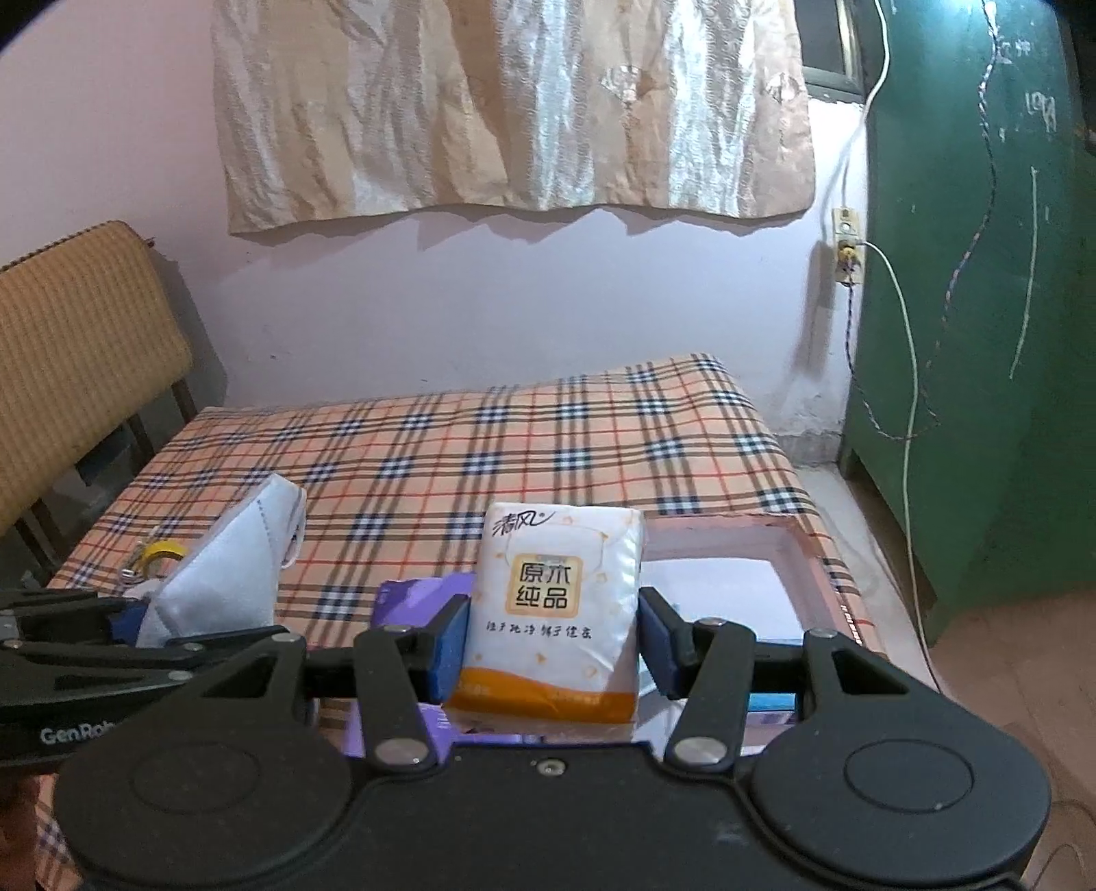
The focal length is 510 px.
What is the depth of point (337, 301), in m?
1.070
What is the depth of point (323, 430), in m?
0.645
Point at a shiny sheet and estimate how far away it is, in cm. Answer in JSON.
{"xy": [348, 106], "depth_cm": 79.3}
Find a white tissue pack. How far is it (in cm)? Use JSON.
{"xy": [549, 648], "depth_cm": 12.2}
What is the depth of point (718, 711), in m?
0.065
